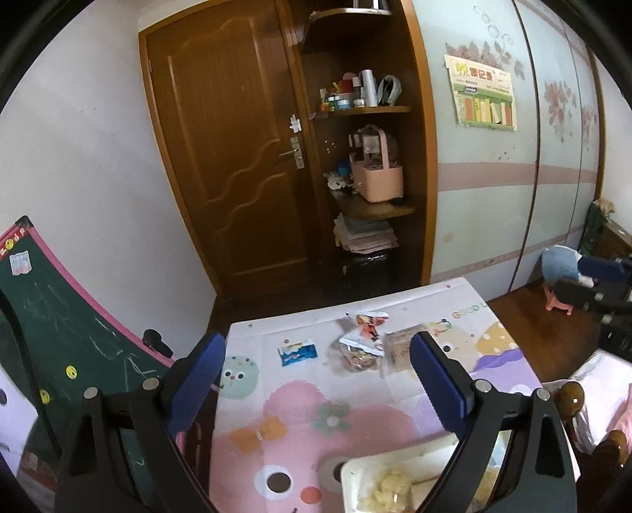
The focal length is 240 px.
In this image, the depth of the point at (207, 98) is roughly 103.1 cm.
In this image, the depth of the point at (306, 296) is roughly 165.7 cm.
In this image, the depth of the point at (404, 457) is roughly 26.5 cm.
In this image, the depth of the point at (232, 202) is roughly 140.8 cm.
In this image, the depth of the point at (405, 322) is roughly 52.4 cm.
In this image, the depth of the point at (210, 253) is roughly 157.7 cm.
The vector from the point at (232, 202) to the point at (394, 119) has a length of 103.2 cm.
